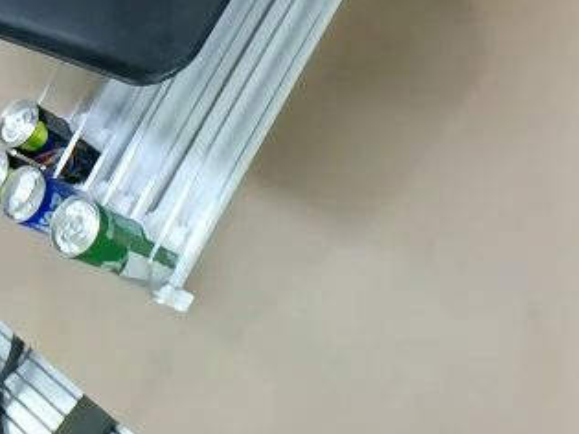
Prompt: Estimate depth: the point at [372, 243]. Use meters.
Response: 0.578 m.

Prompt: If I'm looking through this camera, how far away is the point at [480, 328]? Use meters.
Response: About 0.526 m from the camera.

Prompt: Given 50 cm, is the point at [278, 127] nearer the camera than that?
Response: no

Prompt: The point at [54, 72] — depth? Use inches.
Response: Roughly 30.8 in.

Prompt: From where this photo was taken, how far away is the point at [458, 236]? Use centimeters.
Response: Approximately 55.4 cm.

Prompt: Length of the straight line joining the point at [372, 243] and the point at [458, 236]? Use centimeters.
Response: 7.6 cm

